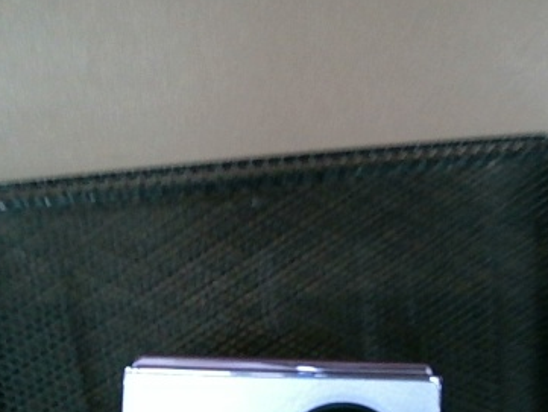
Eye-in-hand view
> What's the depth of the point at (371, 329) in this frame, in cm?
Estimated at 24.3 cm.
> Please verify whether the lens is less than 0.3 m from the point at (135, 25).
yes
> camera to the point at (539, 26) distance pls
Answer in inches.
Roughly 9.0 in from the viewpoint.
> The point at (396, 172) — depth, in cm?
23.4 cm, roughly.
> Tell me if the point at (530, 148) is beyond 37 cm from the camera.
no
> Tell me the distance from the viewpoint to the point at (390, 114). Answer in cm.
23.3 cm, roughly.
